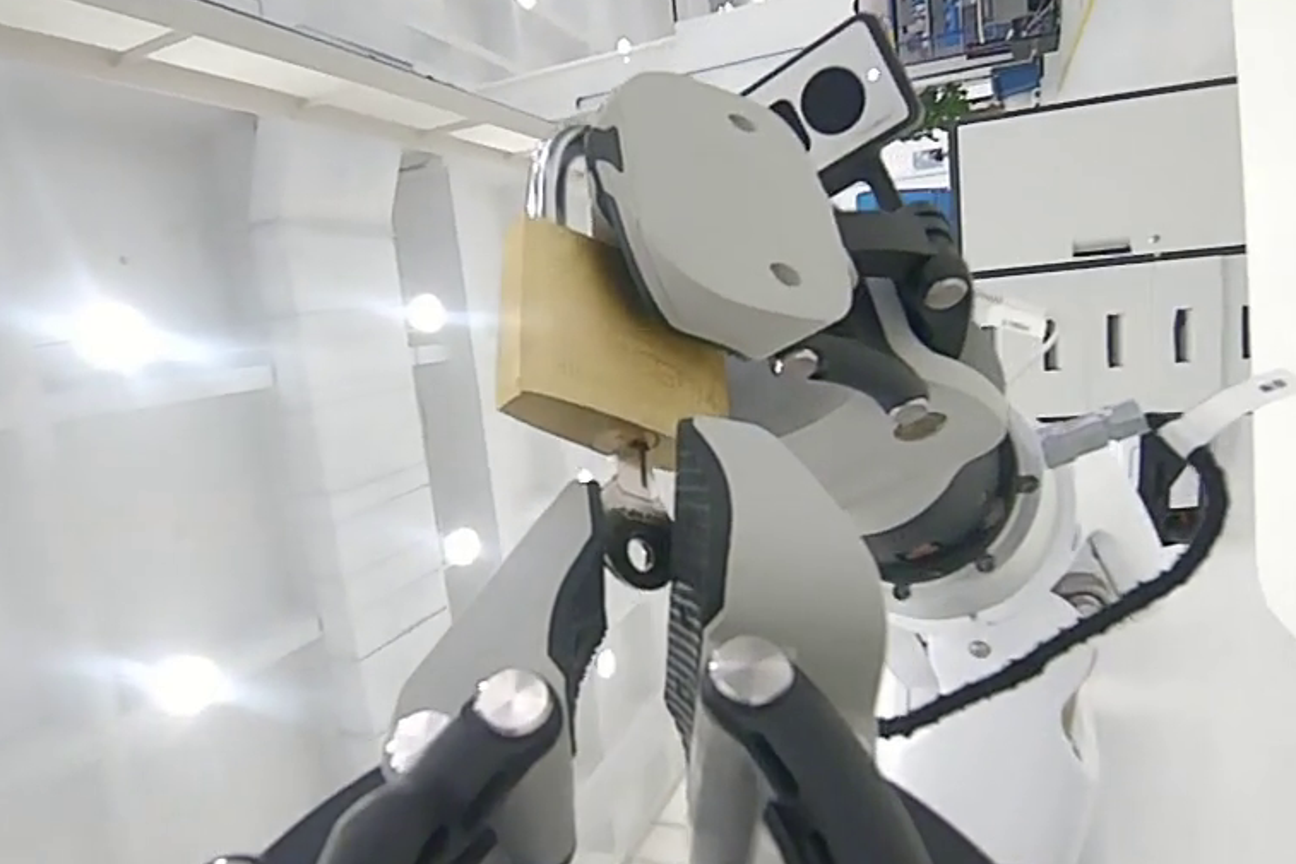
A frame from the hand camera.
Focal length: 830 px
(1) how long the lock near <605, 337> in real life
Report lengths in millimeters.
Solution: 47
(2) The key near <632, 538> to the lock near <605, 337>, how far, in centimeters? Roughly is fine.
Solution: 4
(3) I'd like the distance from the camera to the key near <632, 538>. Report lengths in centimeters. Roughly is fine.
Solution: 15
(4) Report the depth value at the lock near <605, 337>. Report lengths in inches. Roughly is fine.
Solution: 6
